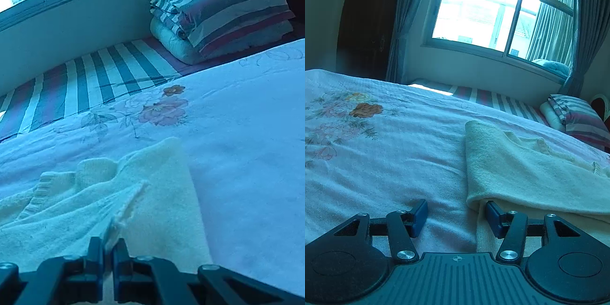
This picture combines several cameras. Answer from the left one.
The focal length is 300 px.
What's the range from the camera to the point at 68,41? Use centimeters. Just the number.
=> 172
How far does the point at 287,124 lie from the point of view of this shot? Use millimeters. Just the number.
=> 270
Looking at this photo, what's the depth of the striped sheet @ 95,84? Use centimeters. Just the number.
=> 135
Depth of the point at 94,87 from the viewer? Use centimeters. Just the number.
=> 131
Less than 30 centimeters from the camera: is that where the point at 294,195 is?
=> Yes
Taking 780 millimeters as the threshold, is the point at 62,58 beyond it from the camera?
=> Yes
